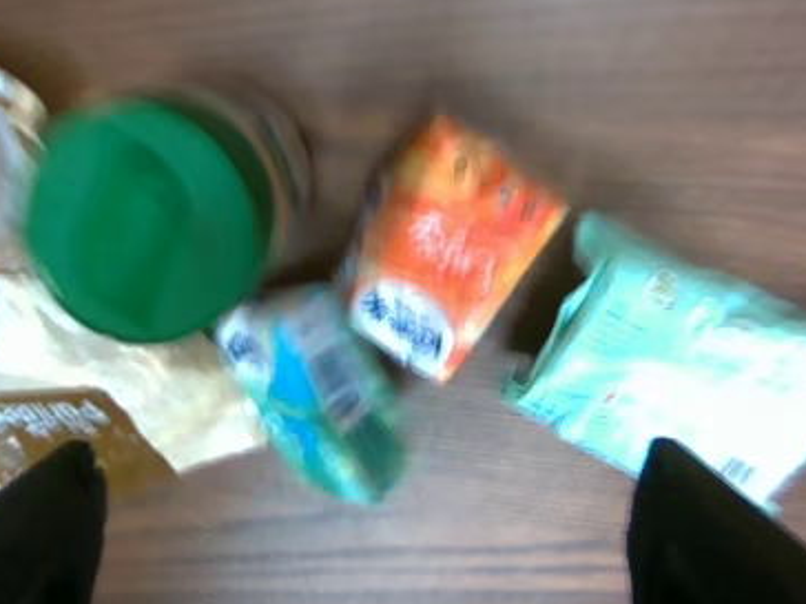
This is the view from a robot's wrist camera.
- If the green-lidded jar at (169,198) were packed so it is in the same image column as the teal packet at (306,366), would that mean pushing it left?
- no
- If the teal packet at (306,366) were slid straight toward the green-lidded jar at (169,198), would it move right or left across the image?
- left
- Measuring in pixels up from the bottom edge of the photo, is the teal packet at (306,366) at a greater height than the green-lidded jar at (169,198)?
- no
